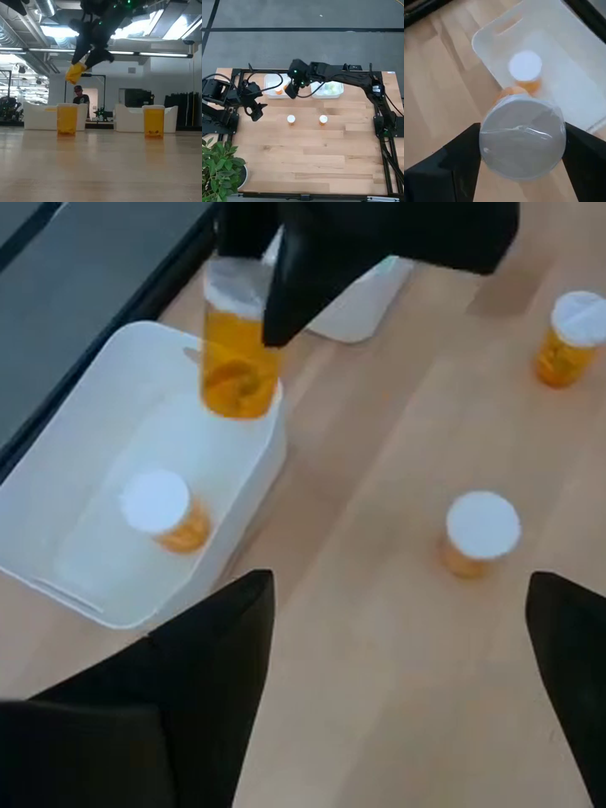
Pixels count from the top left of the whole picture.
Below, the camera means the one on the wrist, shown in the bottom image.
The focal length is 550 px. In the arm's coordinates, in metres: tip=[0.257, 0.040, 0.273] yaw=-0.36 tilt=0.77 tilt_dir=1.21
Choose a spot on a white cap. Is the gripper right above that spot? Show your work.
White cap: at (238, 283)
Where the gripper would land: (368, 710)
Offset right in the picture ≈ -0.063 m
Offset up in the picture ≈ 0.173 m
Picture right, in the arm's axes = (cos(yaw), sin(yaw)) = (cos(-0.36), sin(-0.36)) = (0.936, -0.352)
Picture up, in the arm's axes = (-sin(yaw), cos(yaw)) = (0.352, 0.936)
Move = offset right × picture right + offset up × picture up = -0.063 × (0.936, -0.352) + 0.173 × (0.352, 0.936) = (0.002, 0.184) m
New position = tip + move = (0.257, 0.040) + (0.002, 0.184) = (0.259, 0.224) m
Length of the move = √(0.002² + 0.184²) = 0.184 m
Lined up (within 0.02 m)? 0.184 ≥ 0.02, so no
